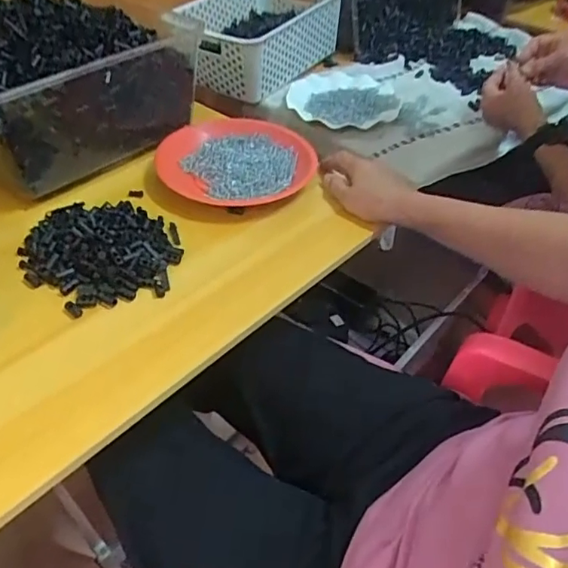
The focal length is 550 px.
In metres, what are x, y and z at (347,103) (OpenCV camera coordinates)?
(0.101, -0.287, 0.875)

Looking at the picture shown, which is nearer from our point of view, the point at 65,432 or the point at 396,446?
the point at 65,432

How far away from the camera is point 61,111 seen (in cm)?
59.8

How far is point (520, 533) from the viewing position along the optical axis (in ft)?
0.768

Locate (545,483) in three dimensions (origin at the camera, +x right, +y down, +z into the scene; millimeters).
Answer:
(116, 88, 244)

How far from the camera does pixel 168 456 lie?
55.6 centimetres

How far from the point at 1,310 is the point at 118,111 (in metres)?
0.277

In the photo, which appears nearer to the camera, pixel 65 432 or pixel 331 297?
pixel 65 432

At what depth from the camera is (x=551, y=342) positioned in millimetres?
839

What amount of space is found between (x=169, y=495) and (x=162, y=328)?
0.164m

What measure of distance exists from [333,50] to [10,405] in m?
0.860

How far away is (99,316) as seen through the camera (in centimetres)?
52.0

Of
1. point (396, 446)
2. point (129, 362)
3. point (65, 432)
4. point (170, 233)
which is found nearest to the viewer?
point (65, 432)

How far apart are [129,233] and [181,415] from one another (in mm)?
201

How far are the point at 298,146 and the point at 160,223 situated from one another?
219mm

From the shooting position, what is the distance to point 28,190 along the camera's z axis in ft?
2.022

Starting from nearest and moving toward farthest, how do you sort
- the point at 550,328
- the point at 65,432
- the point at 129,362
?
1. the point at 65,432
2. the point at 129,362
3. the point at 550,328

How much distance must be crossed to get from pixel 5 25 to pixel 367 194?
1.590ft

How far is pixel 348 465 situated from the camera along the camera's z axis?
0.550 meters

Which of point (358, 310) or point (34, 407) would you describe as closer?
point (34, 407)

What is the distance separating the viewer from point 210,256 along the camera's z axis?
0.584 meters

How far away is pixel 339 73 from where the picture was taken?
0.955 m

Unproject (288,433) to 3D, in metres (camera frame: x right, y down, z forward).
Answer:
(0.004, 0.158, 0.581)
